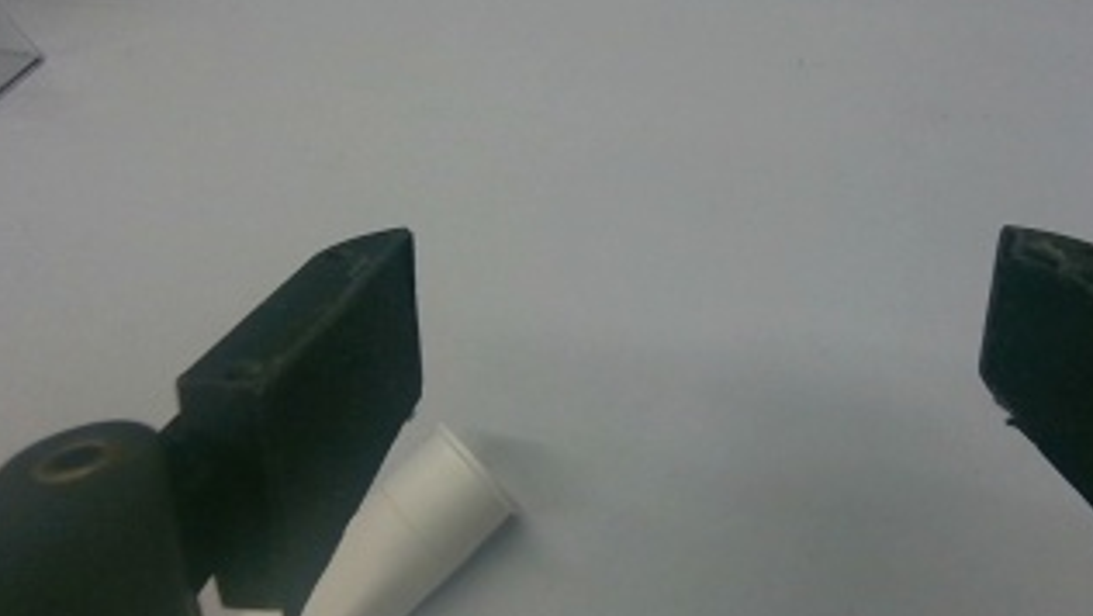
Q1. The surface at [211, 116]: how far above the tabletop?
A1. Approx. 0.00 m

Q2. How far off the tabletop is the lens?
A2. Approx. 0.17 m

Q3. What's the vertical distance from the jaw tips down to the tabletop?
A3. Approx. 0.08 m

